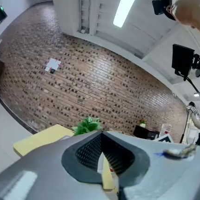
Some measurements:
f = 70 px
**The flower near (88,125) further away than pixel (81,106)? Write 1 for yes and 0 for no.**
0

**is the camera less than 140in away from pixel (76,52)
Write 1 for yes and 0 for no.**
1

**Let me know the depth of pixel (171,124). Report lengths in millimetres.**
Approx. 1708mm

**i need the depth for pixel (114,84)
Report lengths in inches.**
Approx. 58.1in

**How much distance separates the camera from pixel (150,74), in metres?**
Approx. 1.624m

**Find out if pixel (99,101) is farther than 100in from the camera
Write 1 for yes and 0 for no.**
0

